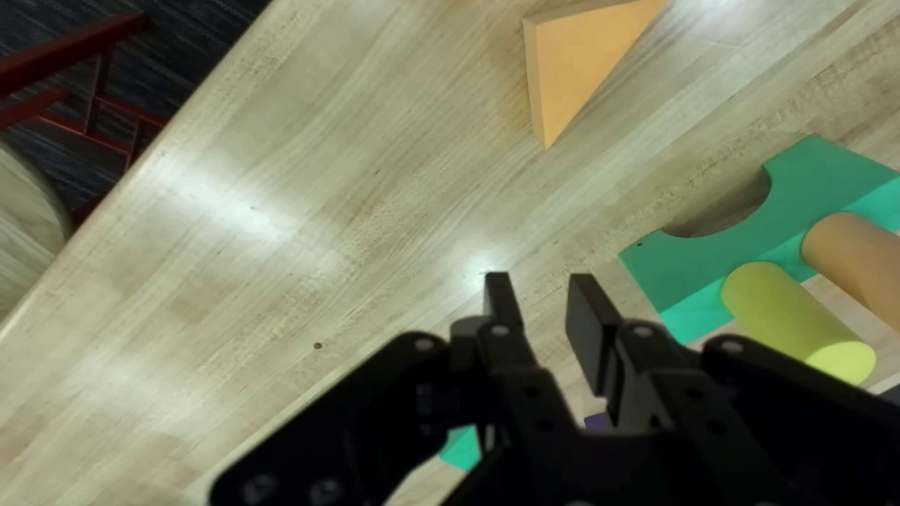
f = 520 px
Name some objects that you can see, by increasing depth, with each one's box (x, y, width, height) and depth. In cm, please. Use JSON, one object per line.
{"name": "yellow cylinder block", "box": [721, 262, 155, 122], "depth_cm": 27.6}
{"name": "teal block", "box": [620, 136, 280, 208], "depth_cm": 32.1}
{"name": "red metal chair", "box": [0, 13, 167, 211], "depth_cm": 78.9}

